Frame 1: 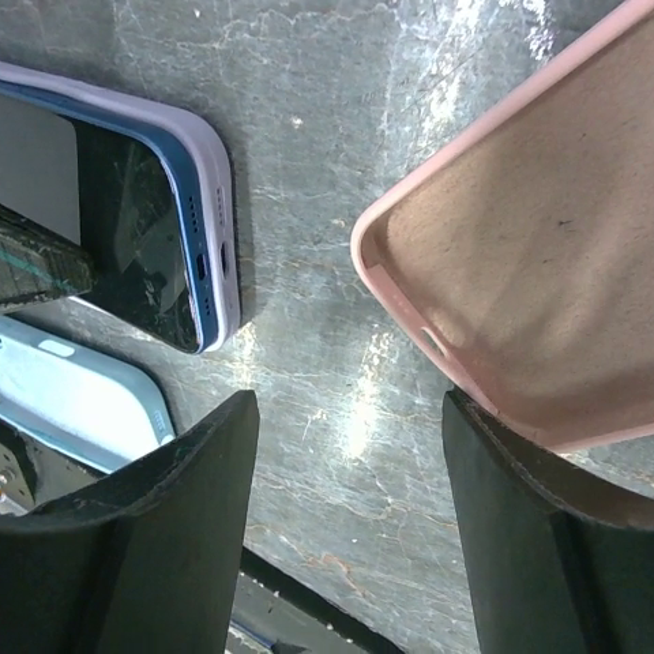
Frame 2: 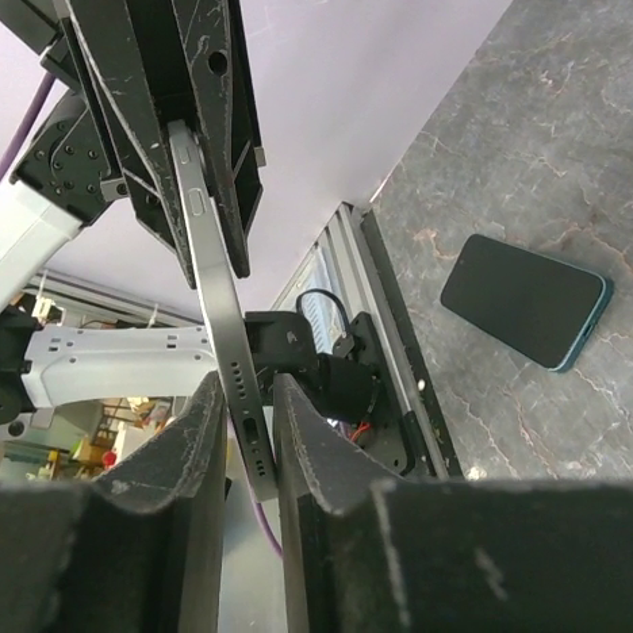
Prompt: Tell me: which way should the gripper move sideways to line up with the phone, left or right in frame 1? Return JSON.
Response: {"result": "left"}

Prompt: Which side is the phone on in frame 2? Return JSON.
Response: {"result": "right"}

